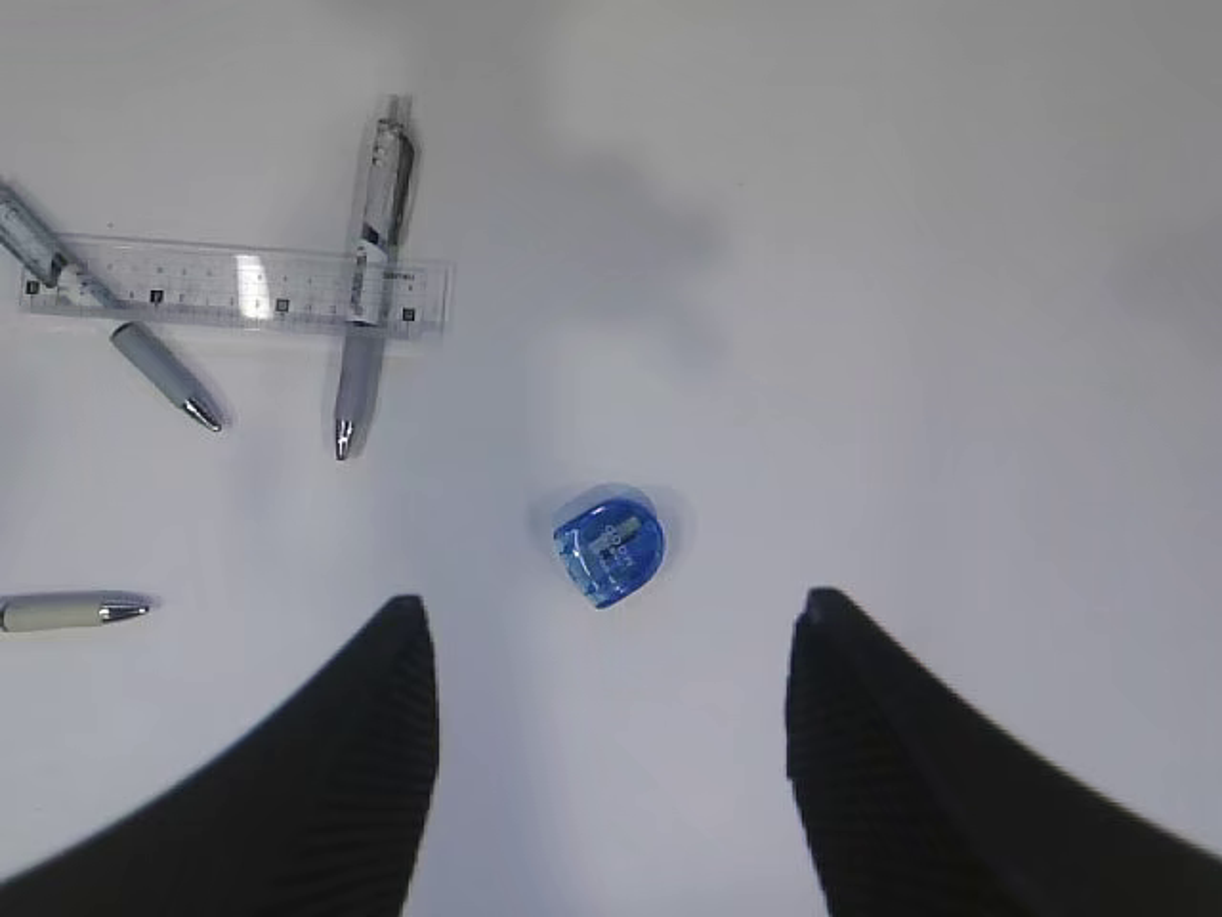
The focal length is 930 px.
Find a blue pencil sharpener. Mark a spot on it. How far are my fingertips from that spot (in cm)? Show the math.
Where the fingertips would meet: pixel (605, 618), depth ~ 12.1 cm
Blue pencil sharpener: pixel (613, 545), depth ~ 36.3 cm
Ahead = object depth - fingertip depth = 36.3 - 12.1 = 24.2 cm
Right of the fingertips ~ 0.1 cm
Down from the fingertips ~ 2.2 cm
Distance = sqrt(ahead**2 + right**2 + down**2) = sqrt(24.2**2 + 0.1**2 + 2.2**2) = 24.3 cm
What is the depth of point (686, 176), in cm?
38.8
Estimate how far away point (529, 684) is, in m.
0.377
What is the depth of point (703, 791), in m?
0.373
